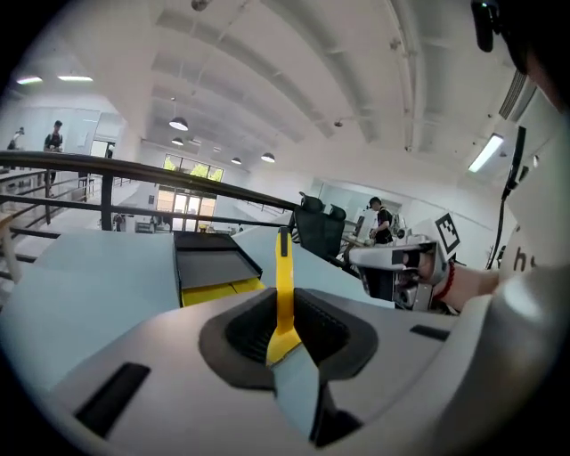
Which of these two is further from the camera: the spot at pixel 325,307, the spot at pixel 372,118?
the spot at pixel 372,118
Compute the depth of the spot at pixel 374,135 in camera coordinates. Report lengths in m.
3.05 m
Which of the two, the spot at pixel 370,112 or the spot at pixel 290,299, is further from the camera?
the spot at pixel 370,112
